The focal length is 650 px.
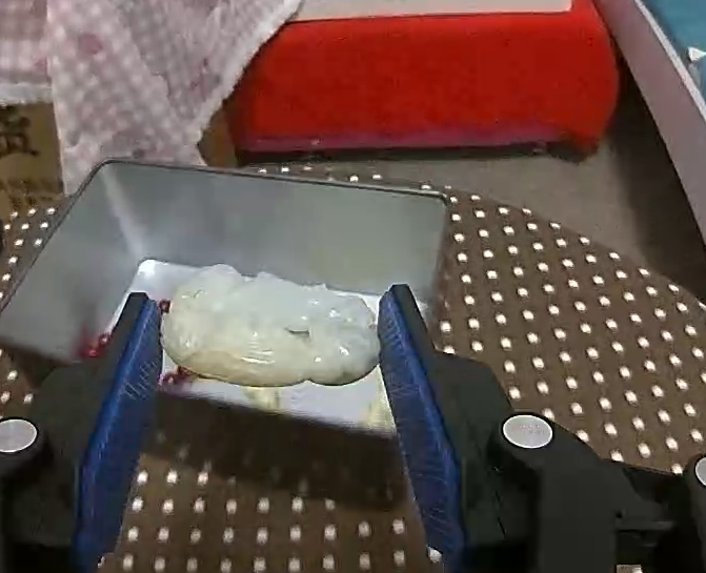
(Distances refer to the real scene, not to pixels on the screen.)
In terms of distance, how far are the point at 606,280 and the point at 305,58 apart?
0.976 meters

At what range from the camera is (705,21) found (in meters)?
0.908

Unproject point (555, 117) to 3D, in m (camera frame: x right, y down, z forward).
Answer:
(0.414, -0.324, 1.240)

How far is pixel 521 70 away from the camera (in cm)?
115.5

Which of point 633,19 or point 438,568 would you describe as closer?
point 438,568

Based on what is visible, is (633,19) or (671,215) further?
(671,215)

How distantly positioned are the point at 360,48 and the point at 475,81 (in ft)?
0.758

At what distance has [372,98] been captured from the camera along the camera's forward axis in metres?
1.211

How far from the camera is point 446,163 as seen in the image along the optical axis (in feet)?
4.462

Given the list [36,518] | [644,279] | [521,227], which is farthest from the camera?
[521,227]

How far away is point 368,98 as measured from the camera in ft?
3.975

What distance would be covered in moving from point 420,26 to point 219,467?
1027mm

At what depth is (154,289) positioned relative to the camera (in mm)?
289

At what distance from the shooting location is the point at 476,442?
8.5 cm

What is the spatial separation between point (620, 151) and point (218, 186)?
4.275 feet

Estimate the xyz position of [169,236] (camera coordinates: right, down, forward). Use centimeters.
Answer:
(-8.1, -2.1, 28.0)

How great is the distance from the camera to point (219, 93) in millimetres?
967

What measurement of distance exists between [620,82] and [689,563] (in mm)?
1443

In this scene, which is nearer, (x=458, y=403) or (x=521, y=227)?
(x=458, y=403)

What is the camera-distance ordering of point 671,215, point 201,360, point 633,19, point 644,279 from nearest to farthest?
point 201,360, point 644,279, point 633,19, point 671,215

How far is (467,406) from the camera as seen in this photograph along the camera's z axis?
0.092 meters

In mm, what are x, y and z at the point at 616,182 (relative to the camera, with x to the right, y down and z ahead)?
(564, -198, 1298)

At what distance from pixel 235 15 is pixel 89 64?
42.6cm
